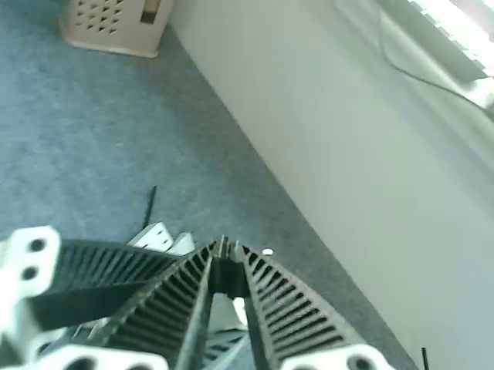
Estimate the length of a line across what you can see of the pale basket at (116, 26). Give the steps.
True span: about 14.7 cm
Opposite edges: (61, 28), (164, 28)
Apparent span = 164 - 61 = 103 px
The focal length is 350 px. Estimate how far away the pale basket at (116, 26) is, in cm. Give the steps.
Depth = focal length * true span / apparent span = 350 * 14.7 / 103 = 50.0 cm
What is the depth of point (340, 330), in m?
0.086
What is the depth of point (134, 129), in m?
0.456
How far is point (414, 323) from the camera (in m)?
0.451
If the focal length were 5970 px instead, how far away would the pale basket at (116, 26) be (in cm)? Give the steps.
Depth = focal length * true span / apparent span = 5970 * 14.7 / 103 = 852.0 cm
